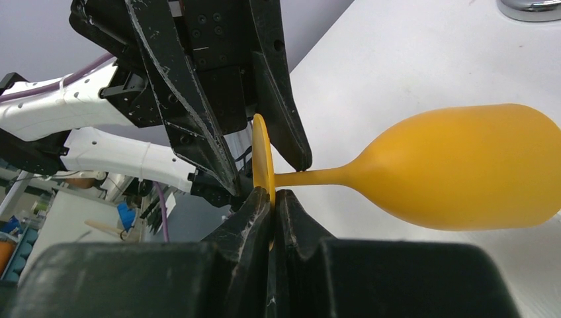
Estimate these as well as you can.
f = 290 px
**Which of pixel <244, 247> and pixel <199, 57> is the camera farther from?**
That's pixel <199, 57>.

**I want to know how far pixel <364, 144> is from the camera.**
Somewhere near 443 mm.

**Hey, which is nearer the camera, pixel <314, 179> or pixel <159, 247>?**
Pixel <159, 247>, I think.

